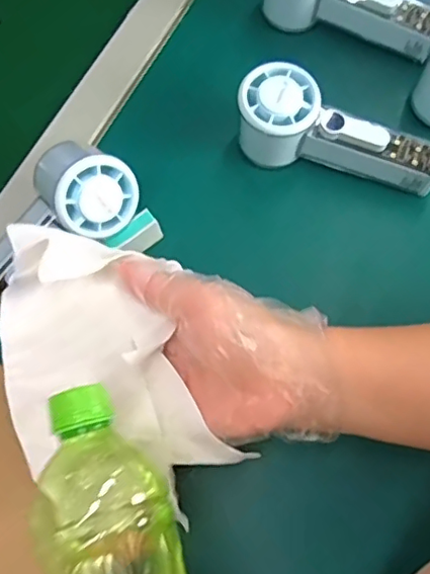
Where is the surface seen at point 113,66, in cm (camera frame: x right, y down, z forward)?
(-8.5, -18.5, 49.3)

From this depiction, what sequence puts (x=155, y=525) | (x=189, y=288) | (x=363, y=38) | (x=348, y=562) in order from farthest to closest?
1. (x=363, y=38)
2. (x=348, y=562)
3. (x=189, y=288)
4. (x=155, y=525)

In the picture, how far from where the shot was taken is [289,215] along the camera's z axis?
1.577 feet

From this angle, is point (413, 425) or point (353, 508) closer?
point (413, 425)

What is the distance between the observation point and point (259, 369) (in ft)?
0.984

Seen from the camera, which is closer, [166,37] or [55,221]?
[55,221]

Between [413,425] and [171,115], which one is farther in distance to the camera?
[171,115]

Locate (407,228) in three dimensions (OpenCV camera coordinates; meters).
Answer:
(0.151, -0.046, 0.450)

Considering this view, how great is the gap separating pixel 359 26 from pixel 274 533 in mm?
386

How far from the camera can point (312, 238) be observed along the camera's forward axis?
48.4cm

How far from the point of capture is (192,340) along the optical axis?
30.7 centimetres

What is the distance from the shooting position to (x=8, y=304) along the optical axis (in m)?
0.341

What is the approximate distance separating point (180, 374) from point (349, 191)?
20.9 centimetres

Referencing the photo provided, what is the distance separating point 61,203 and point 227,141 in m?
0.150

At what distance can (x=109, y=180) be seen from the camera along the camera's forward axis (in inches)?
15.49

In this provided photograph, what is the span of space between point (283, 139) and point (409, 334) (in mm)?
163

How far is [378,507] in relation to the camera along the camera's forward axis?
1.274 ft

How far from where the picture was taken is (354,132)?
16.07 inches

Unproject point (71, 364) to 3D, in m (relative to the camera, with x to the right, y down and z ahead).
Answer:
(-0.083, 0.045, 0.347)

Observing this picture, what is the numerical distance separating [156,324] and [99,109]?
23.1cm

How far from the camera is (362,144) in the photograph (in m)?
0.405

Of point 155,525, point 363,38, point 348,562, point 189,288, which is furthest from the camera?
point 363,38

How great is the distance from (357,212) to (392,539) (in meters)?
0.239
